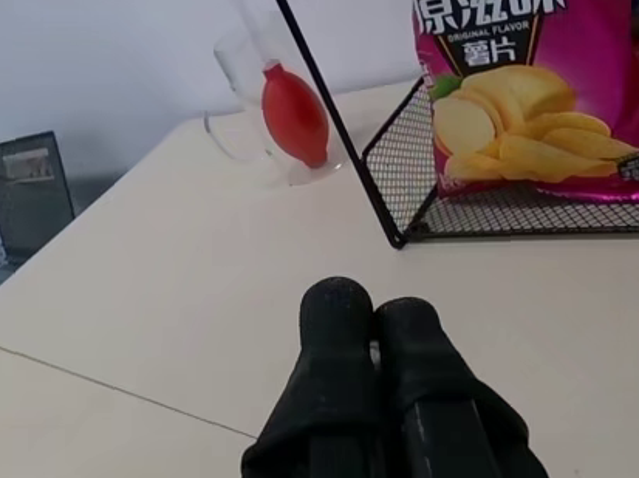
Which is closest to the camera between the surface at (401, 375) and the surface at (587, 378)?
the surface at (401, 375)
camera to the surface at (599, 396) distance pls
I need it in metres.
0.238 meters
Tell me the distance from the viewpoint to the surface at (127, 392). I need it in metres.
0.382 meters
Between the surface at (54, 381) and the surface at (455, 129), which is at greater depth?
the surface at (54, 381)
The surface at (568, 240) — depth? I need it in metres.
0.317 meters
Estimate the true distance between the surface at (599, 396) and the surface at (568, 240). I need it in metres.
0.102 meters
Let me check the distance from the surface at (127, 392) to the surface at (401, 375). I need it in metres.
0.344 meters
